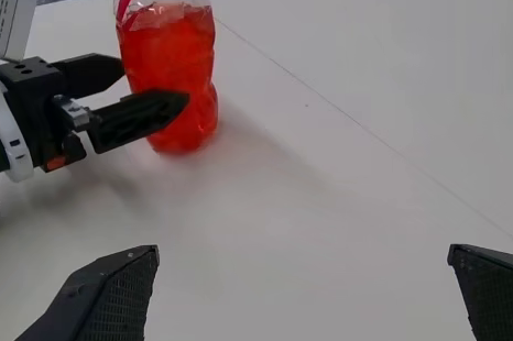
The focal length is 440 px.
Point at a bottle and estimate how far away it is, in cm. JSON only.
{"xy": [167, 75], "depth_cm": 29.0}
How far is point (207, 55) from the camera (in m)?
0.30
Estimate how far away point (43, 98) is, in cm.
25.1
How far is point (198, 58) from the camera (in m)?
0.30
